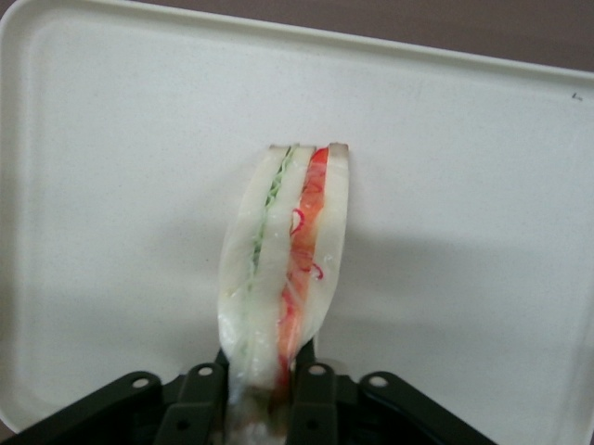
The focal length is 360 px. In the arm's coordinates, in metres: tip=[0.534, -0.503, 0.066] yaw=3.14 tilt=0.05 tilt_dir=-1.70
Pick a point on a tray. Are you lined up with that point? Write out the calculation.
Tray: pixel (464, 185)
Spot straight below the gripper: (272, 342)
Offset right in the image ≈ 0.113 m
Offset up in the image ≈ 0.069 m
Image right, in the arm's axes = (cos(yaw), sin(yaw)) = (cos(3.14), sin(3.14)) = (-1.000, 0.002)
Image up, in the arm's axes = (-sin(yaw), cos(yaw)) = (-0.002, -1.000)
Move = offset right × image right + offset up × image up = 0.113 × (-1.000, 0.002) + 0.069 × (-0.002, -1.000) = (-0.113, -0.069) m
Target = tip + move = (0.534, -0.503) + (-0.113, -0.069) = (0.421, -0.572) m
Length of the move = √((-0.113)² + (-0.069)²) = 0.132 m
Lined up (within 0.02 m)? 0.132 ≥ 0.02, so no
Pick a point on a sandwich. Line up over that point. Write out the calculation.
Sandwich: pixel (283, 260)
Spot straight below the gripper: (272, 342)
Offset right in the image ≈ 0.007 m
Offset up in the image ≈ 0.042 m
Image right, in the arm's axes = (cos(yaw), sin(yaw)) = (cos(3.14), sin(3.14)) = (-1.000, 0.002)
Image up, in the arm's axes = (-sin(yaw), cos(yaw)) = (-0.002, -1.000)
Move = offset right × image right + offset up × image up = 0.007 × (-1.000, 0.002) + 0.042 × (-0.002, -1.000) = (-0.007, -0.042) m
Target = tip + move = (0.534, -0.503) + (-0.007, -0.042) = (0.527, -0.545) m
Length of the move = √((-0.007)² + (-0.042)²) = 0.043 m
Lined up already (within 0.02 m)? 0.043 ≥ 0.02, so no
